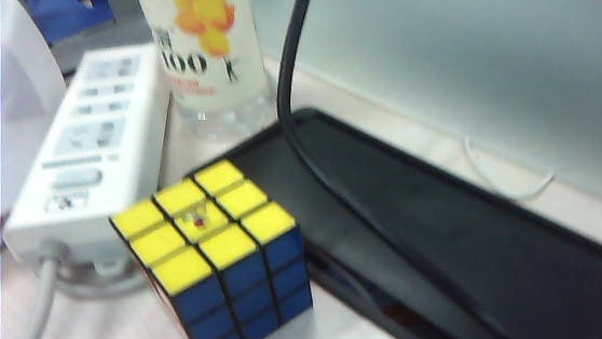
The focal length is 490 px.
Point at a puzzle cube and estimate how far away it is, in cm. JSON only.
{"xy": [217, 261], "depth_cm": 18.2}
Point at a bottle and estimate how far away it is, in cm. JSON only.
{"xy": [210, 51], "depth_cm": 28.5}
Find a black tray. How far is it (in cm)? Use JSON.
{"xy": [475, 267], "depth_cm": 24.0}
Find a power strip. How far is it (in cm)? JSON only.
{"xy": [92, 137], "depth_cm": 26.8}
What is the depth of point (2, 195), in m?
0.26
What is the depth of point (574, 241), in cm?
24.9
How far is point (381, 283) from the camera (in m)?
0.24
